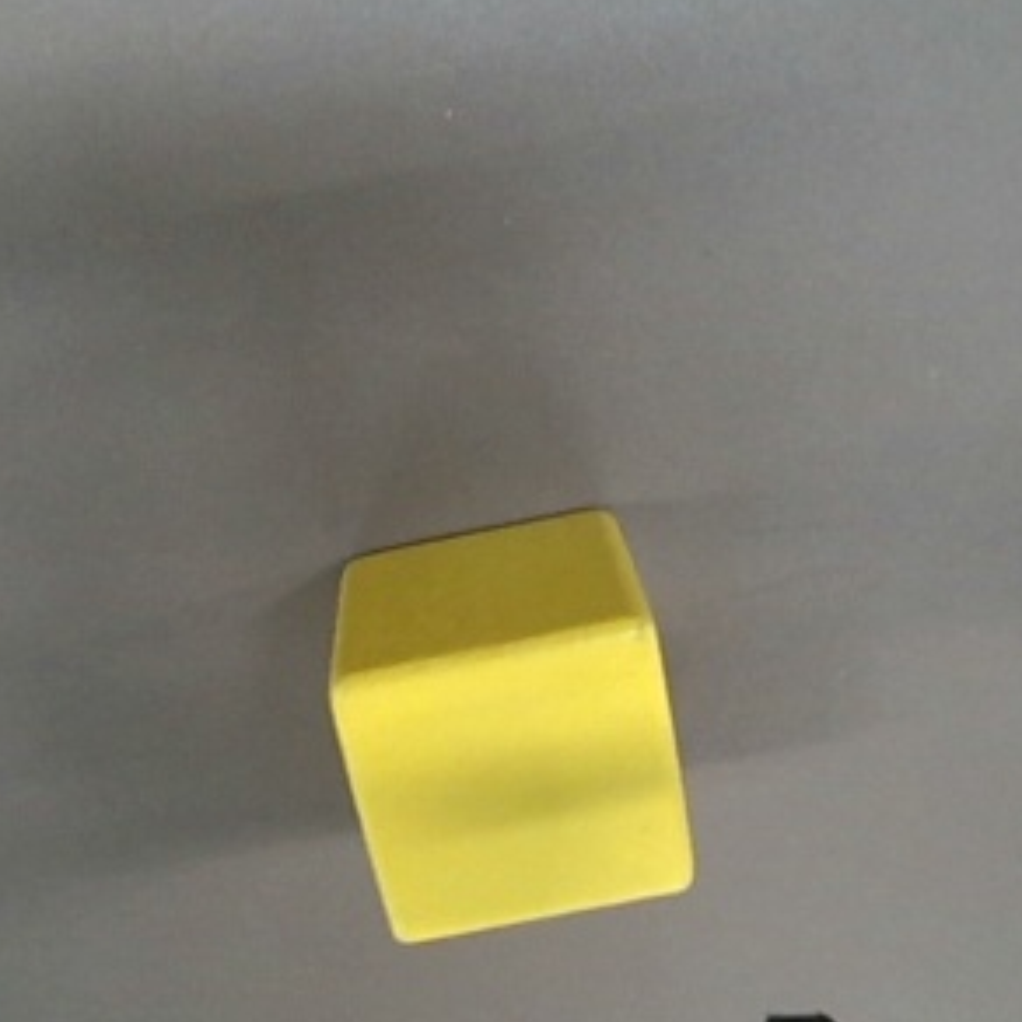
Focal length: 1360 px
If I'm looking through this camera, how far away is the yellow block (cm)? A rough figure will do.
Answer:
19 cm.
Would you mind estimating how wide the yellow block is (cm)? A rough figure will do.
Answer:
5 cm.
